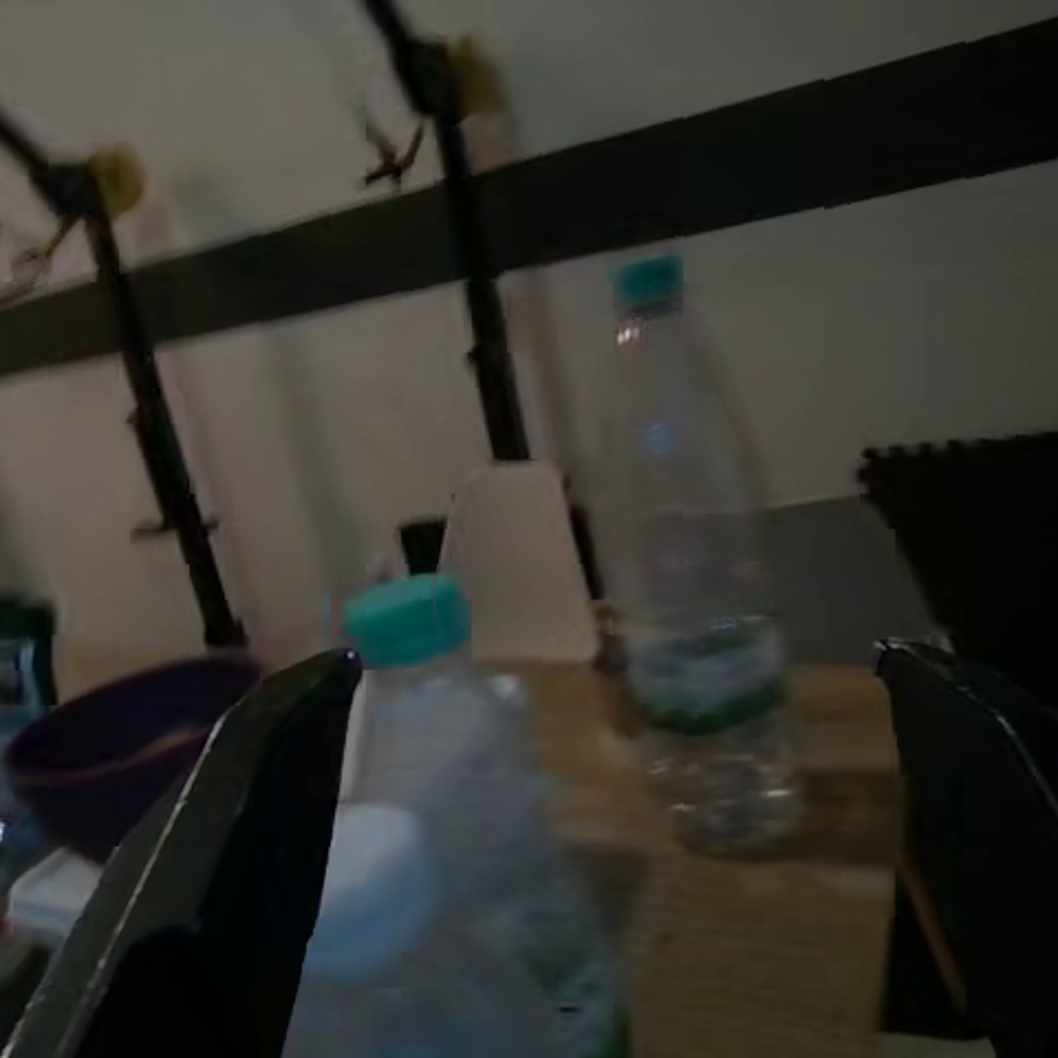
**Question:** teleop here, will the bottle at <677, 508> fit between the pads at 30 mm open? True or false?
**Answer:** False.

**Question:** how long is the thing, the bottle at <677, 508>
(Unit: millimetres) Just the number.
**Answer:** 259

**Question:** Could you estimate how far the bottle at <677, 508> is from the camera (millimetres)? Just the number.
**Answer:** 346

